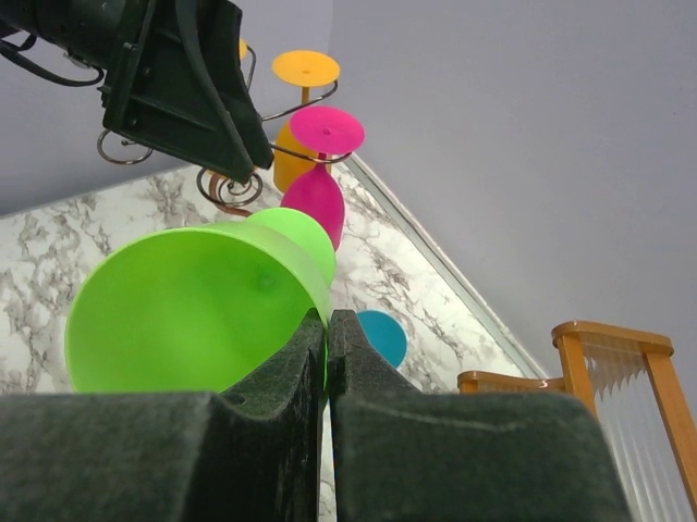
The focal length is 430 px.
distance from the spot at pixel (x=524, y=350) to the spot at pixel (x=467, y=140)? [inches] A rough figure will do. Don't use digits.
Fourteen inches

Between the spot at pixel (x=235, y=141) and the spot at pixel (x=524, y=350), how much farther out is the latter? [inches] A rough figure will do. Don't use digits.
Eighteen inches

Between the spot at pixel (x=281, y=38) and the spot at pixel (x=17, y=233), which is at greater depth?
The spot at pixel (x=281, y=38)

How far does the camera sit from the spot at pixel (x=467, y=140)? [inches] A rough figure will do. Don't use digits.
Twenty-six inches

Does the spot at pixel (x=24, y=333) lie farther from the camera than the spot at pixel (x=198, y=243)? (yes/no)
Yes

